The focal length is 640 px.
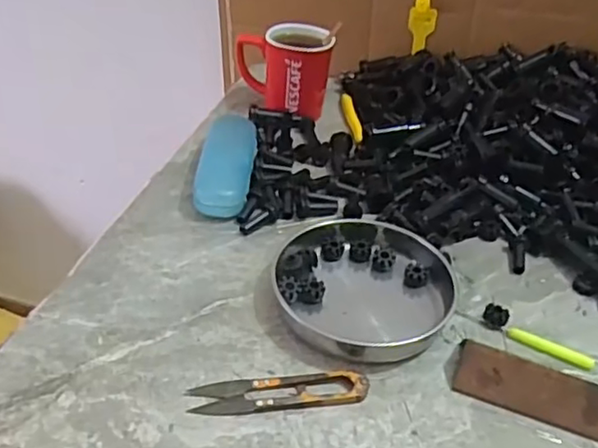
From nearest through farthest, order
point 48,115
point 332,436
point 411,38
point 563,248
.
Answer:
point 332,436 → point 563,248 → point 411,38 → point 48,115

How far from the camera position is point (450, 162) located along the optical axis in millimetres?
638

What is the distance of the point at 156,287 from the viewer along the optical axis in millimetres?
505

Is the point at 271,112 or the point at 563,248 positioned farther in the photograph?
the point at 271,112

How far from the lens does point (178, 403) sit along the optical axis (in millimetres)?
420

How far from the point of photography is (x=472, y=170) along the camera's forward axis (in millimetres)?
627

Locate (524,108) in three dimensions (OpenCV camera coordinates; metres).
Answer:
(0.245, -0.125, 0.694)

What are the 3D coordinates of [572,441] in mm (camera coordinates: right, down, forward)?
(183, 146, 428)

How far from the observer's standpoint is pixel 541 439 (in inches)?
16.66

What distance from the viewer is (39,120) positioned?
1064 millimetres

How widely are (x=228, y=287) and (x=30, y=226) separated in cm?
115.5

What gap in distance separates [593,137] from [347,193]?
25.4cm

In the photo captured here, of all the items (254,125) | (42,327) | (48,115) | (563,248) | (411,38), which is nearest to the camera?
(42,327)

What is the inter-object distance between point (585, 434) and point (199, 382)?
262 millimetres

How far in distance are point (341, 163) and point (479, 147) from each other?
0.463 ft

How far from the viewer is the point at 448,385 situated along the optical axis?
455mm

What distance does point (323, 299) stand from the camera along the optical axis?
1.707 feet

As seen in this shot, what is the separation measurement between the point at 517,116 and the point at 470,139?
0.232 ft

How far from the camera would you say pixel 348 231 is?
0.61 meters

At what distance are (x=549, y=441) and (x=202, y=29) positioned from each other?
90.4 cm

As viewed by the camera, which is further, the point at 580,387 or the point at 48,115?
the point at 48,115

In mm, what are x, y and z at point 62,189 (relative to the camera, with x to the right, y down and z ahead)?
(-415, -61, 1122)

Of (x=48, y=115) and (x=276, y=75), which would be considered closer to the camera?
(x=276, y=75)
